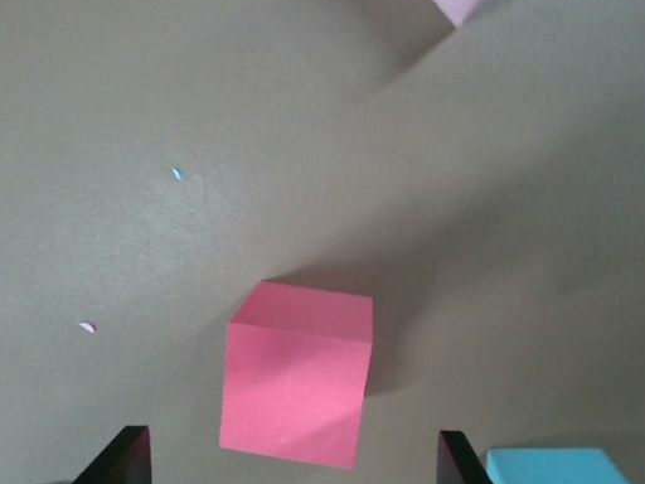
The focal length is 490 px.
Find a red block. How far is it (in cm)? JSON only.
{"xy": [296, 372], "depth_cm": 19.9}
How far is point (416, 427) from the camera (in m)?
0.27
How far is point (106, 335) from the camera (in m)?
0.27
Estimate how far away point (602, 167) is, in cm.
23.0
